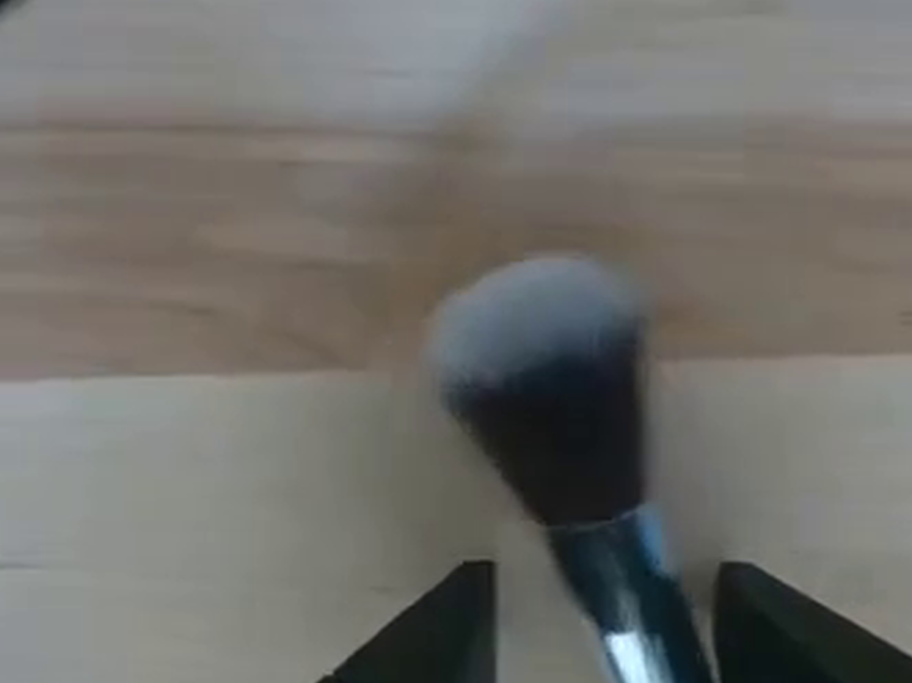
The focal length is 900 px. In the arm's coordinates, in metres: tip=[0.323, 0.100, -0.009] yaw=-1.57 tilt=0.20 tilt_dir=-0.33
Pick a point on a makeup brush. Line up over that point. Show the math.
Makeup brush: at (591, 543)
Going straight down, the gripper lands at: (612, 607)
Gap right in the picture ≈ -0.003 m
Gap up in the picture ≈ 0.009 m
Picture right, in the arm's axes = (cos(yaw), sin(yaw)) = (cos(-1.57), sin(-1.57)) = (0.001, -1.000)
Picture up, in the arm's axes = (-sin(yaw), cos(yaw)) = (1.000, 0.001)
Move = gap right × picture right + gap up × picture up = -0.003 × (0.001, -1.000) + 0.009 × (1.000, 0.001) = (0.009, 0.003) m
New position = tip + move = (0.323, 0.100) + (0.009, 0.003) = (0.332, 0.103) m
Distance to move = √(0.009² + 0.003²) = 0.009 m
Lined up already (within 0.02 m)? 0.009 < 0.02, so yes
